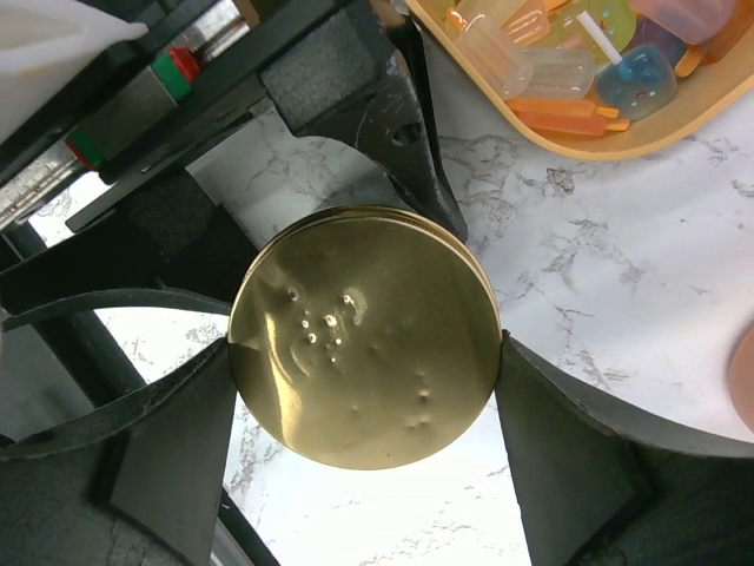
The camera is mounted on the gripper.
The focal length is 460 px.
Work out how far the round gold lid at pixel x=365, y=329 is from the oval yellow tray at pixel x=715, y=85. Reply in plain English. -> The actual distance between the round gold lid at pixel x=365, y=329 and the oval yellow tray at pixel x=715, y=85 is close to 0.123 meters.
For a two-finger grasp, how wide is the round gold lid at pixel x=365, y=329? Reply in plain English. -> The estimated width of the round gold lid at pixel x=365, y=329 is 0.080 meters.
